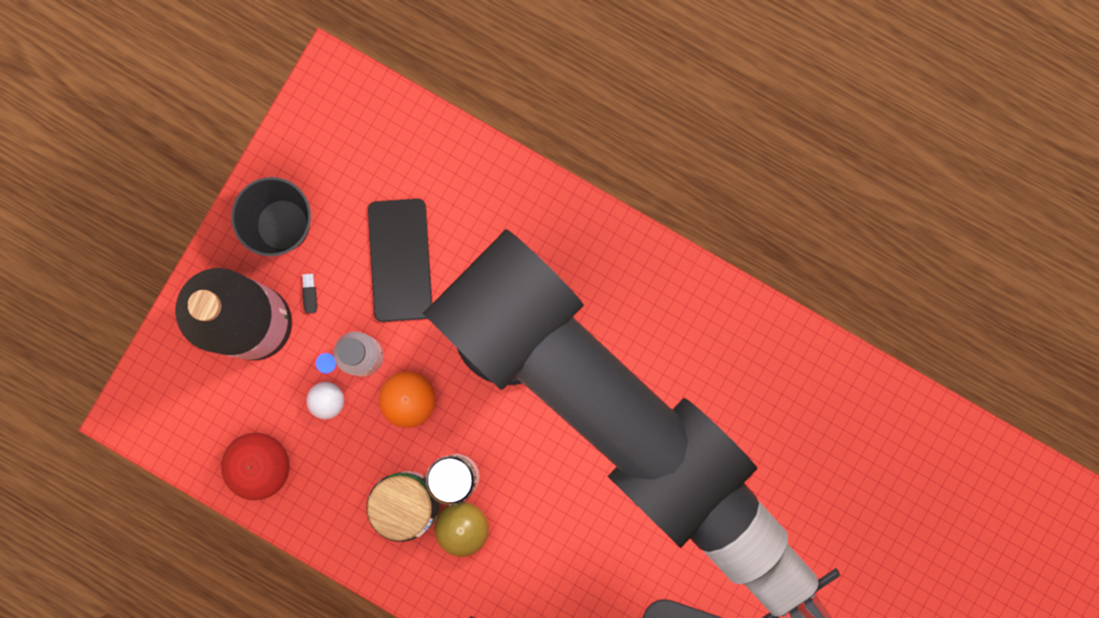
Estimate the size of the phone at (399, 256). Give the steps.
Real size ≈ 14.0 cm
Edge pixels: (396, 200), (403, 320)
Size in the image = √((403 − 396)² + (320 − 200)²) = 120 px
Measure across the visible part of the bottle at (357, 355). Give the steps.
Real size ≈ 4.5 cm
Edge pixels: (349, 372), (367, 336)
Size in the image = √((367 − 349)² + (372 − 336)²) = 40 px
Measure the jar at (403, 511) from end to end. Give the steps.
Real size ≈ 7.4 cm
Edge pixels: (385, 477), (418, 537)
Size in the image = √((418 − 385)² + (537 − 477)²) = 68 px
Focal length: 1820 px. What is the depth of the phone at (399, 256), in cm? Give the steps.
Distance from the camera = focal length × real size / size in the image = 1820 × 14.0 / 120 = 212.3 cm
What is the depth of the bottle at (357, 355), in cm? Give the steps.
Distance from the camera = focal length × real size / size in the image = 1820 × 4.5 / 40 = 204.8 cm
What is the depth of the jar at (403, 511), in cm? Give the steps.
Distance from the camera = focal length × real size / size in the image = 1820 × 7.4 / 68 = 198.1 cm
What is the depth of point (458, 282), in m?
1.555
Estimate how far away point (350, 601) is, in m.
3.015
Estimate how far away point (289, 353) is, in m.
2.107
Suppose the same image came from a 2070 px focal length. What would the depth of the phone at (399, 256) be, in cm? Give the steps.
Distance from the camera = focal length × real size / size in the image = 2070 × 14.0 / 120 = 241.5 cm
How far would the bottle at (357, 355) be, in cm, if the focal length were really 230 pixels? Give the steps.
Distance from the camera = focal length × real size / size in the image = 230 × 4.5 / 40 = 25.9 cm
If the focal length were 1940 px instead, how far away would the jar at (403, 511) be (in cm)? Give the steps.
Distance from the camera = focal length × real size / size in the image = 1940 × 7.4 / 68 = 211.1 cm
